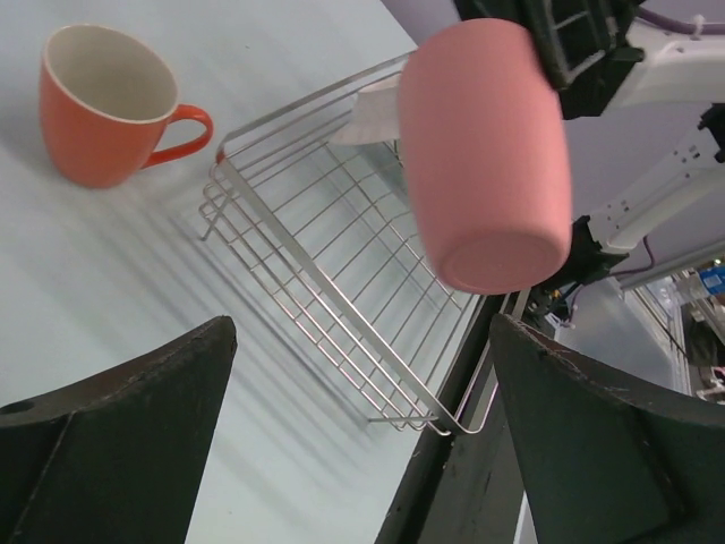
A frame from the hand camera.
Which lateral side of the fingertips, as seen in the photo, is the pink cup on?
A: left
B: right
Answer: B
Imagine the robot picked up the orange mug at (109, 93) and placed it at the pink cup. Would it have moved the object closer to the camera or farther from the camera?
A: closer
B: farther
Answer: A
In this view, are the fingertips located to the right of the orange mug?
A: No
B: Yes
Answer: B
